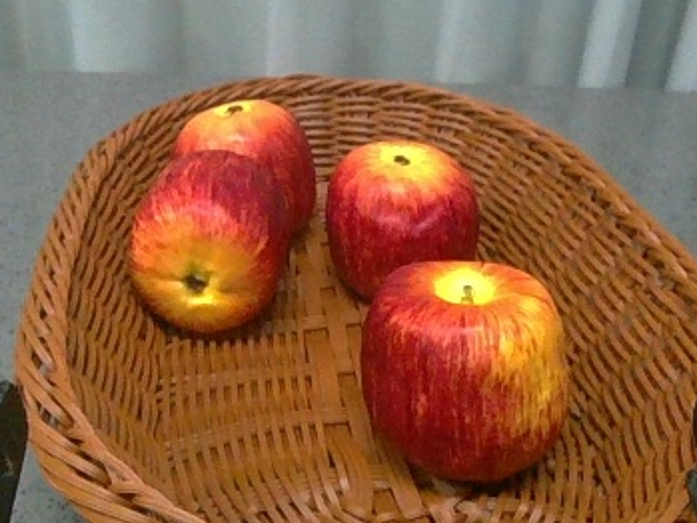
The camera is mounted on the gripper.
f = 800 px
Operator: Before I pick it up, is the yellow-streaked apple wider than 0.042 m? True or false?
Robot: true
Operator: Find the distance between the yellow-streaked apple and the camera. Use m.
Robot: From where the picture was taken, the yellow-streaked apple is about 0.236 m away.
